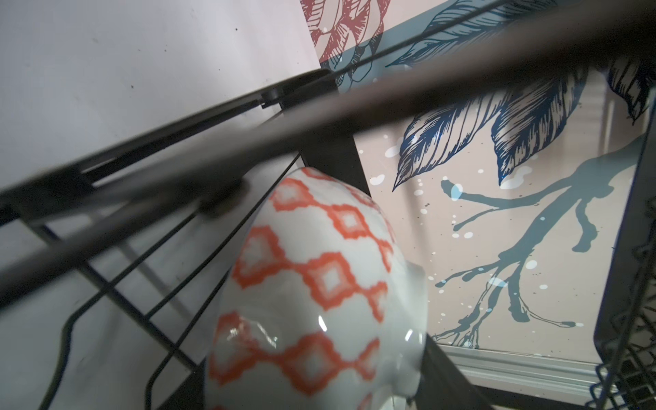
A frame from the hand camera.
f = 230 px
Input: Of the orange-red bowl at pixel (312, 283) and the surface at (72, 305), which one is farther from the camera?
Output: The surface at (72, 305) is farther.
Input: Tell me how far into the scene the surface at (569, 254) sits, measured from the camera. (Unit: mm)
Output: Maybe 379 millimeters.
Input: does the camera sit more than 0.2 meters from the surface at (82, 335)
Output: no
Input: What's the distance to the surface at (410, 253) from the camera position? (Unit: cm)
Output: Estimated at 48.1 centimeters.
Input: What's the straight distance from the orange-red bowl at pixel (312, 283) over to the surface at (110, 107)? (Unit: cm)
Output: I'd say 12.2 centimeters.
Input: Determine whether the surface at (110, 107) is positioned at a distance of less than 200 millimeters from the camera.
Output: yes
